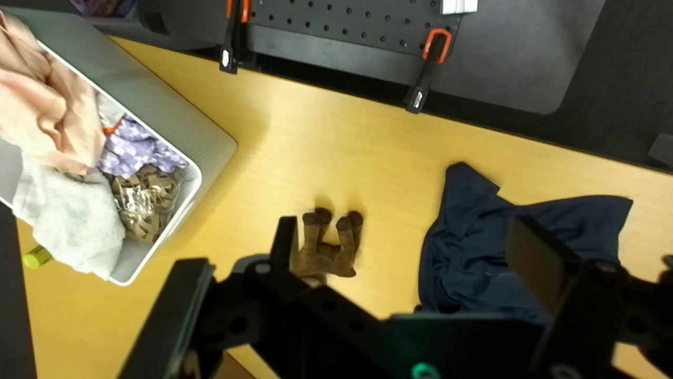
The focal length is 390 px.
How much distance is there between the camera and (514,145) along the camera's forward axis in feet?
2.022

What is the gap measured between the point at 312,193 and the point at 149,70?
0.354 m

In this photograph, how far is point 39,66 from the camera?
0.529 metres

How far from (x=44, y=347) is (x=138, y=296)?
0.385 m

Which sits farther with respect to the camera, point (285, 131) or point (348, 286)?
point (348, 286)

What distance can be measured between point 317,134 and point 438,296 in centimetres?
37.8

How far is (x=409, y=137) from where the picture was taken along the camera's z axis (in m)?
0.641

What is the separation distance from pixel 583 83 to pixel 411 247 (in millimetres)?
1001

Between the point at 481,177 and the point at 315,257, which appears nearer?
the point at 481,177

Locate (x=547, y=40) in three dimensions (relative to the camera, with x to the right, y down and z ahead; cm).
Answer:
(28.4, -20.3, 52.1)

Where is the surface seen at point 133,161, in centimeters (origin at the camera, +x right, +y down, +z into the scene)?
(-34.1, -4.8, 64.7)

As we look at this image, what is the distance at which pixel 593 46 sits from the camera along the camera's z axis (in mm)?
1241

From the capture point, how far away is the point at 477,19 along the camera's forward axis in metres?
0.524

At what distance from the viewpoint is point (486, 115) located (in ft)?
4.413

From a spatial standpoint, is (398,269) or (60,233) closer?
(60,233)

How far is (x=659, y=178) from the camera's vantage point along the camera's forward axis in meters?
0.592

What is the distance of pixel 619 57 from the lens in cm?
124.1
